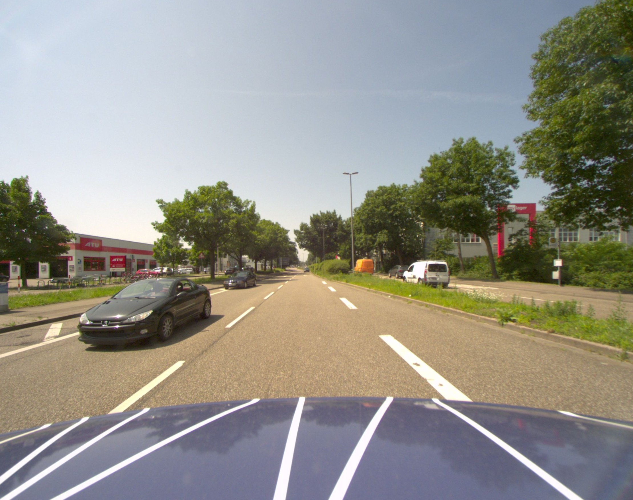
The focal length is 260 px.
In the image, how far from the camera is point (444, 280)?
1564cm

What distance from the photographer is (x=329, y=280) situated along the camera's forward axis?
26.5 metres

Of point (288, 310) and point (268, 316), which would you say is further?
point (288, 310)

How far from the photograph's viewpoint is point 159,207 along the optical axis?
960 inches

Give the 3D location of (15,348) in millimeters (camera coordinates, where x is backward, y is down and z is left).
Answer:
(-5552, 2310, 7072)

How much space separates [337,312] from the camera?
29.6 feet

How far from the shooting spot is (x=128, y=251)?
49666 millimetres

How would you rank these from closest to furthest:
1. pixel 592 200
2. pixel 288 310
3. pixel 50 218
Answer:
pixel 288 310
pixel 592 200
pixel 50 218

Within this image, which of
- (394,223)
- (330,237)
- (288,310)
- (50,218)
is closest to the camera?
(288,310)

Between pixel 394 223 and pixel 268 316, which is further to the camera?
pixel 394 223

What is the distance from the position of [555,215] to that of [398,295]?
13409 mm

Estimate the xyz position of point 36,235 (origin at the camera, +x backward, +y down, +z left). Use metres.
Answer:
(-20.46, -1.23, 23.39)

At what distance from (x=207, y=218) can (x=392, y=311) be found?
63.5 ft

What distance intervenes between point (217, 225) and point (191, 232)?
3022mm

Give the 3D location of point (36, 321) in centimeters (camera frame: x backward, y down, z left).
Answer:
(-796, 238, 933)

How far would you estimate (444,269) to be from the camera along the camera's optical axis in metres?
16.2

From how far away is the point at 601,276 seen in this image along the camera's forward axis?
2311cm

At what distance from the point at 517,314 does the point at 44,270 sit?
56479 mm

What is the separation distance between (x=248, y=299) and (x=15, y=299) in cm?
1013

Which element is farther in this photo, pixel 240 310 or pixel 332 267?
pixel 332 267

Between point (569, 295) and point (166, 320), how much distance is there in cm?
1904

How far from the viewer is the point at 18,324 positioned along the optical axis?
24.5 feet

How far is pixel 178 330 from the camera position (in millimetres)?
6014
